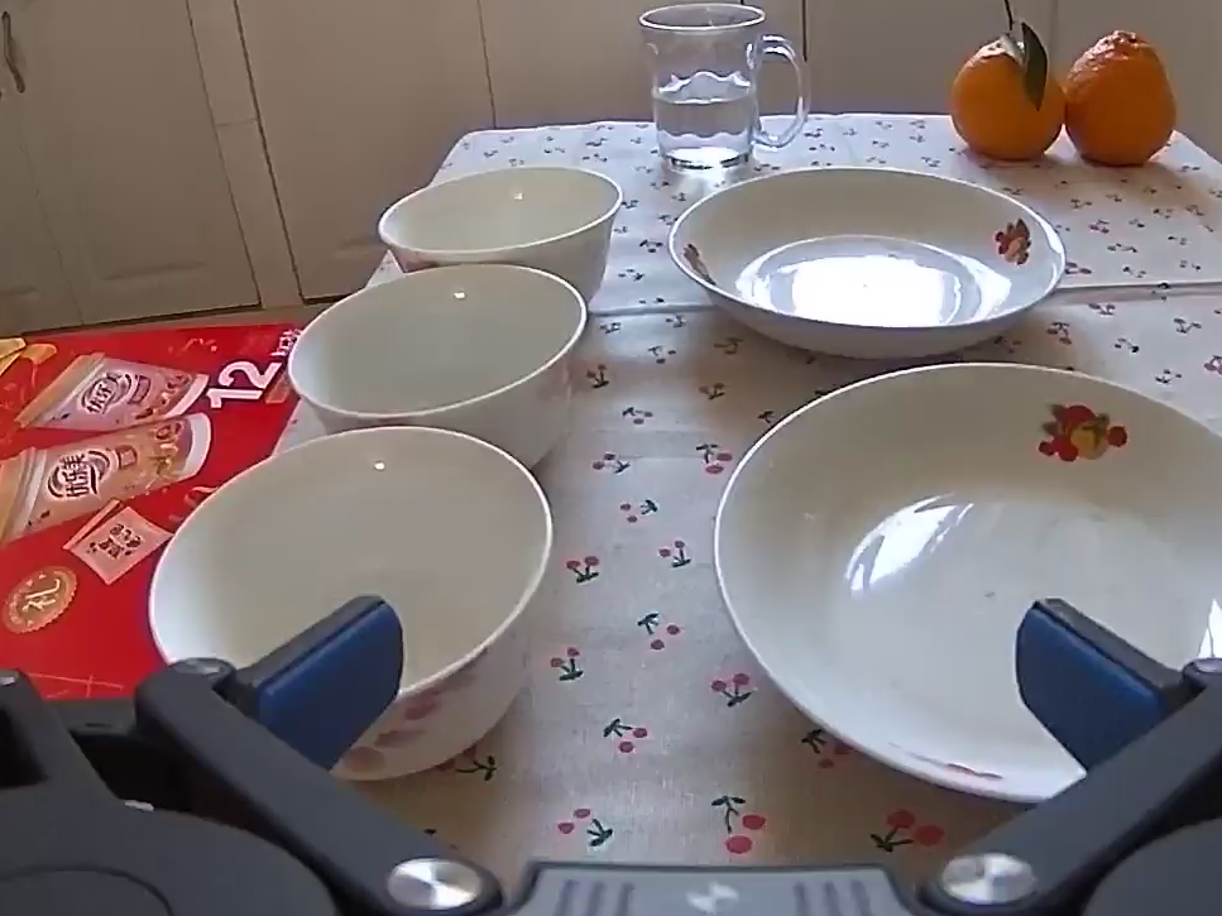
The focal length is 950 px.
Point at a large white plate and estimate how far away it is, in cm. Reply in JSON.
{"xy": [844, 262], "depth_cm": 46.9}
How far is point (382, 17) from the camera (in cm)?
123.5
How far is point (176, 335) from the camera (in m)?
0.503
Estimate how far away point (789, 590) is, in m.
0.268
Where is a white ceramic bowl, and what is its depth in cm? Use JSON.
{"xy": [894, 530], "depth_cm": 30.0}
